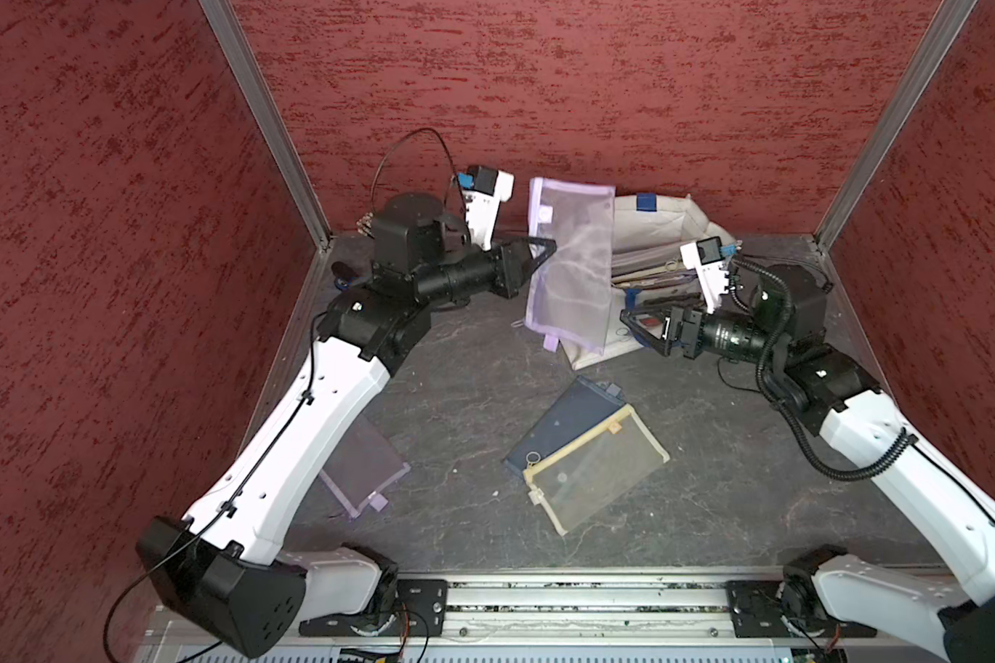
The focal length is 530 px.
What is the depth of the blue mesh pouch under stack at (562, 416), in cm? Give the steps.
Real size ≈ 22.7 cm
Endpoints: (509, 448), (616, 383)
Size in the image = sqrt((616 - 509)^2 + (448 - 383)^2) = 125 px
Depth = focal length * real size / size in the image = 530 * 22.7 / 125 = 96.2 cm
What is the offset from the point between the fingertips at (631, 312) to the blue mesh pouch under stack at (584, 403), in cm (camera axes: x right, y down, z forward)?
-4.6, 17.9, 25.3
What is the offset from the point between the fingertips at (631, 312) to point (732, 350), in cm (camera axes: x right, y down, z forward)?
10.8, 4.1, -8.1
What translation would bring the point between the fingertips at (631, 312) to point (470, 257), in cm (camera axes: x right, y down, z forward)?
-19.8, -6.7, -11.6
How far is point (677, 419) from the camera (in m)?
0.948
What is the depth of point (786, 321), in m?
0.548
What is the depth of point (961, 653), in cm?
44.4
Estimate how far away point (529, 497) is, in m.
0.843
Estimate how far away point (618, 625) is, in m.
0.747
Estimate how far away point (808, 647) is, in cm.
72.9
